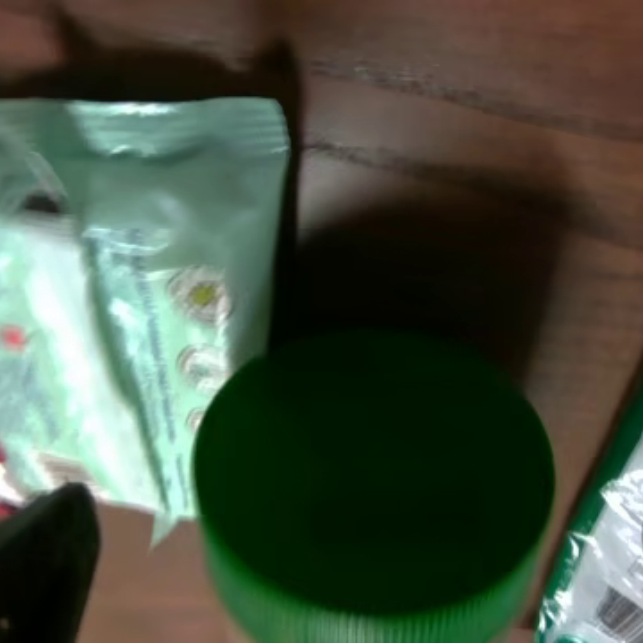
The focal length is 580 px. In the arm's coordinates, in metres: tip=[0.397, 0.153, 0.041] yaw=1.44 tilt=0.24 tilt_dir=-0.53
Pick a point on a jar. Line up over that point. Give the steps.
Jar: pixel (374, 461)
Going straight down, the gripper lands at: (361, 531)
Gap right in the picture ≈ 0.002 m
Gap up in the picture ≈ 0.003 m
Picture right, in the arm's axes = (cos(yaw), sin(yaw)) = (cos(1.44), sin(1.44)) = (0.130, 0.991)
Picture up, in the arm's axes = (-sin(yaw), cos(yaw)) = (-0.991, 0.130)
Move = gap right * picture right + gap up * picture up = 0.002 * (0.130, 0.991) + 0.003 * (-0.991, 0.130) = (-0.003, 0.002) m
Target = tip + move = (0.397, 0.153) + (-0.003, 0.002) = (0.394, 0.155) m
Length of the move = sqrt((-0.003)^2 + 0.002^2) = 0.004 m
Already lined up (within 0.02 m)? 0.004 < 0.02, so yes
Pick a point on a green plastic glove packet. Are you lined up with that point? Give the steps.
Green plastic glove packet: pixel (72, 217)
Going straight down, the gripper lands at: (361, 531)
Gap right in the picture ≈ -0.052 m
Gap up in the picture ≈ 0.040 m
Picture right, in the arm's axes = (cos(yaw), sin(yaw)) = (cos(1.44), sin(1.44)) = (0.130, 0.991)
Picture up, in the arm's axes = (-sin(yaw), cos(yaw)) = (-0.991, 0.130)
Move = gap right * picture right + gap up * picture up = -0.052 * (0.130, 0.991) + 0.040 * (-0.991, 0.130) = (-0.046, -0.046) m
Target = tip + move = (0.397, 0.153) + (-0.046, -0.046) = (0.351, 0.107) m
Length of the move = sqrt((-0.046)^2 + (-0.046)^2) = 0.065 m
Lined up (within 0.02 m)? 0.065 >= 0.02, so no
